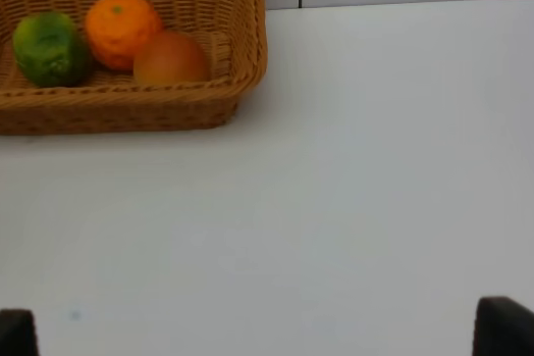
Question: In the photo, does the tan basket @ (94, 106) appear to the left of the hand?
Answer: Yes.

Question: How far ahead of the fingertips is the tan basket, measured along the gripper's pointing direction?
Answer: About 0.375 m along the axis.

